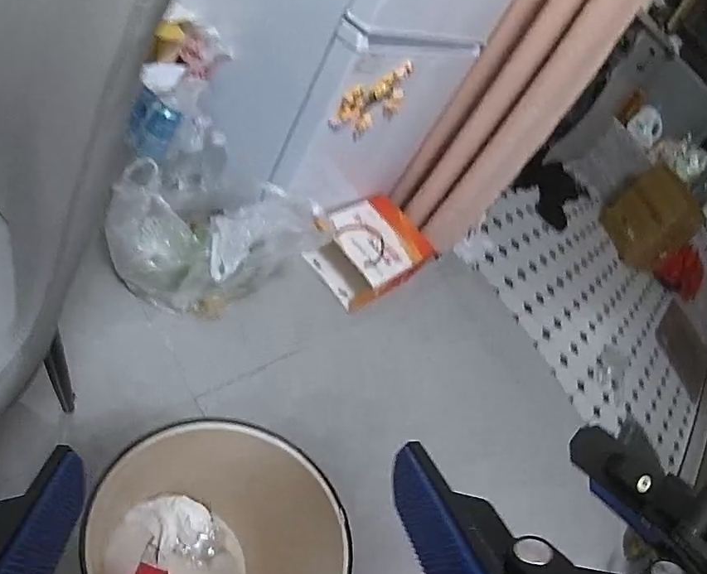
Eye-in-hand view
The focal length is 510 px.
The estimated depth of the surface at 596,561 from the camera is 110.4 centimeters.
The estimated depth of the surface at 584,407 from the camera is 138.2 centimeters.
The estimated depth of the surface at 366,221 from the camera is 118.5 centimeters.
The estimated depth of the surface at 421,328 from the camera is 122.6 centimeters.
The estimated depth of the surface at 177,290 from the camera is 89.8 centimeters.
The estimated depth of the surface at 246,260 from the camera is 85.8 centimeters.
